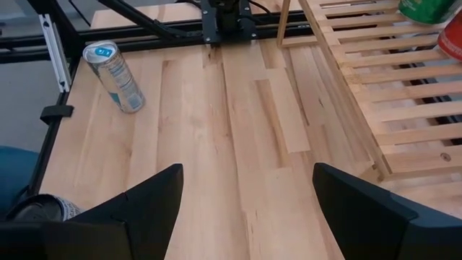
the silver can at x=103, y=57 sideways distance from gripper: left: 8 inches
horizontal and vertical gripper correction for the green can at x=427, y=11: right: 10 inches / up: 4 inches
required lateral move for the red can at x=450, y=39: right
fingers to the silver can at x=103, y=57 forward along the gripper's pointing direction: 11 inches
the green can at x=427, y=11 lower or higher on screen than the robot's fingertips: higher
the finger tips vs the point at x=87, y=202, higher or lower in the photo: higher
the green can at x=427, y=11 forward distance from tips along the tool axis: 9 inches
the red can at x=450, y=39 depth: 11 inches
